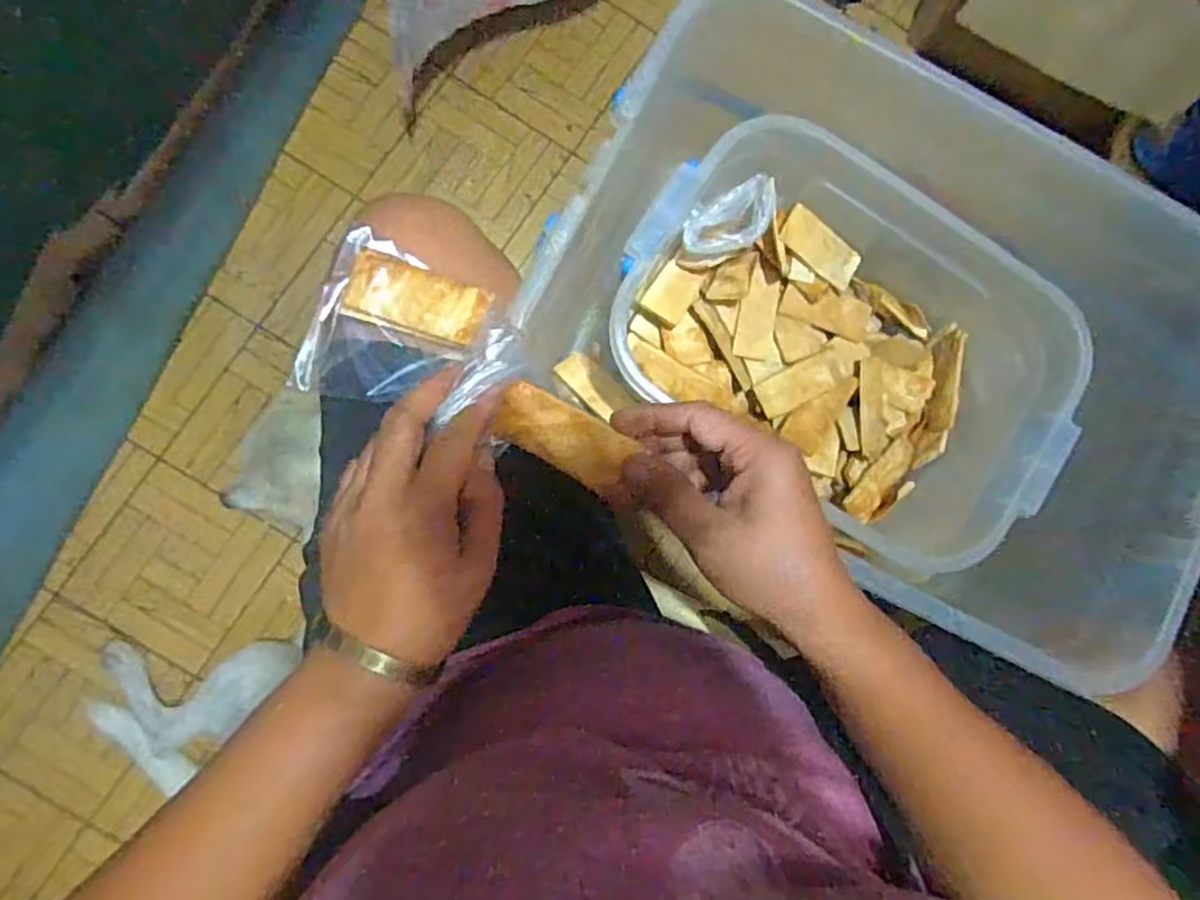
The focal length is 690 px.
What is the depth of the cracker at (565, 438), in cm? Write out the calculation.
Endpoints: (498, 400), (622, 469)
Actual size ~ 7.3 cm
Size in pixels = sqrt((622 - 498)**2 + (469 - 400)**2) = 142 px
Depth = focal length * actual size / size in pixels = 690 * 7.3 / 142 = 35.5 cm
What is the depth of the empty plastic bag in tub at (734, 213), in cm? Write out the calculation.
Endpoints: (679, 253), (777, 198)
Actual size ~ 9.2 cm
Size in pixels = sqrt((777 - 679)**2 + (253 - 198)**2) = 112 px
Depth = focal length * actual size / size in pixels = 690 * 9.2 / 112 = 56.7 cm
